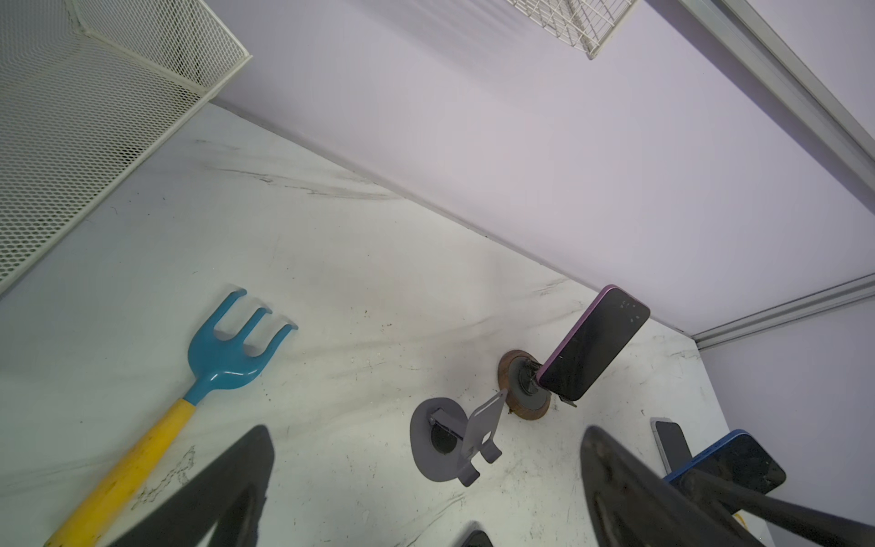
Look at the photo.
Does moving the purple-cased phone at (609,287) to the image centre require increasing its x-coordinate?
No

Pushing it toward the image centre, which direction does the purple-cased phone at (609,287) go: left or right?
Left

